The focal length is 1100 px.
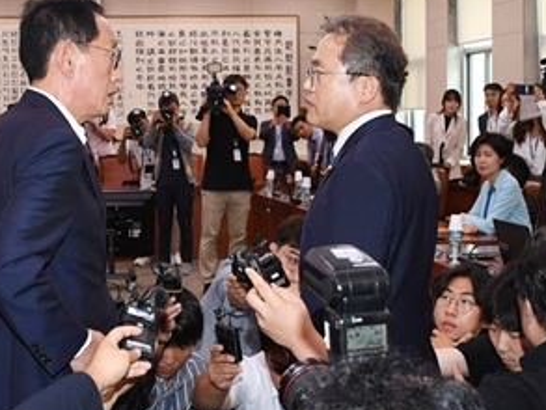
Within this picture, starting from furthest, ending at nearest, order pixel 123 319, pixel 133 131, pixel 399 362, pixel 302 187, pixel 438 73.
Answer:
pixel 438 73
pixel 133 131
pixel 302 187
pixel 123 319
pixel 399 362

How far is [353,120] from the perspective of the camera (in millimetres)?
2049

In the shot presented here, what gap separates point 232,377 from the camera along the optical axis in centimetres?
252

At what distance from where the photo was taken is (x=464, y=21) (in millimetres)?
11754

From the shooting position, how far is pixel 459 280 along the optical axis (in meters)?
3.16

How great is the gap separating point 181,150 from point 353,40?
594 cm

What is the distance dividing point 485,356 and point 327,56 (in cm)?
79

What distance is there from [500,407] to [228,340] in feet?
2.89

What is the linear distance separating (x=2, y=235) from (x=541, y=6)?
359 inches

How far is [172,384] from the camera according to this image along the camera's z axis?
298 cm

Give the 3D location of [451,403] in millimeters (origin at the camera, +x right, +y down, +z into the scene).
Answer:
(144, 160, 894)

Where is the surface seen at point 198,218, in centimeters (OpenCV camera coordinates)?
(-63, 12, 928)

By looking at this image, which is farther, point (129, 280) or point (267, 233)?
point (267, 233)

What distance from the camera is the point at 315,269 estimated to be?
1.28 meters

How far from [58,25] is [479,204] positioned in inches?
140

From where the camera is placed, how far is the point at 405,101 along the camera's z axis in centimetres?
1394

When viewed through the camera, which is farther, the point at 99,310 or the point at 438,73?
the point at 438,73

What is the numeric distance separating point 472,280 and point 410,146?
1.24m

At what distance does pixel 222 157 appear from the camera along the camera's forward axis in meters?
7.85

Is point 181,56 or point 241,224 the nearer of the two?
point 241,224

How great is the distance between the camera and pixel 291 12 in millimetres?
13665

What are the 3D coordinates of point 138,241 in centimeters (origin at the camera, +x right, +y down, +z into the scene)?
(-109, 29, 890)

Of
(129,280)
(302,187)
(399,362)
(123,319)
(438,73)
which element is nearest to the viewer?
(399,362)
